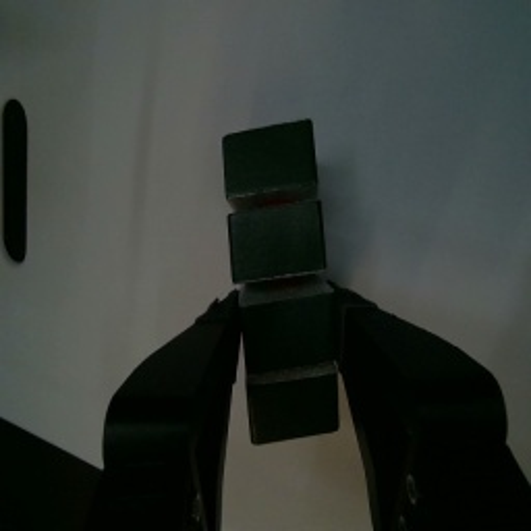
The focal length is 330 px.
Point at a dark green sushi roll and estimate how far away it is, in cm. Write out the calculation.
Location: (274, 231)
Endpoints: (230, 247), (323, 235)
Size in pixels = √((323 − 230)² + (247 − 235)²) = 94 px
Actual size ≈ 3.2 cm
Depth = focal length × actual size ÷ size in pixels = 330 × 3.2 ÷ 94 = 11.2 cm
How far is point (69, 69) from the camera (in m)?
0.194
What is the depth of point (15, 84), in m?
0.205
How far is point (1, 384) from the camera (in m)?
0.245
